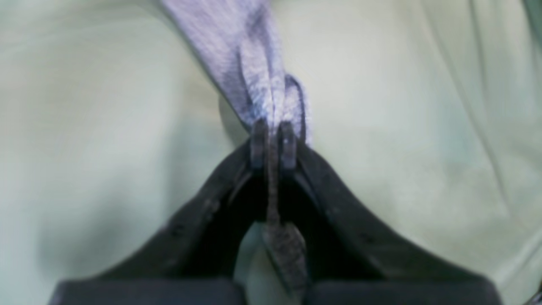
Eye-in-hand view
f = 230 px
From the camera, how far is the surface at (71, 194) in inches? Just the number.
4.3
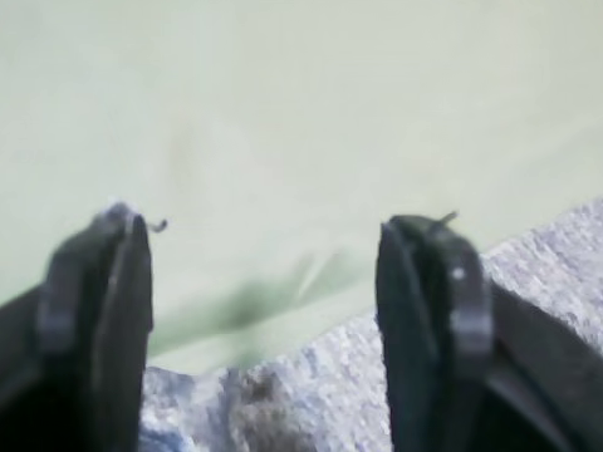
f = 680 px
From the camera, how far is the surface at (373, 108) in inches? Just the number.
9.9
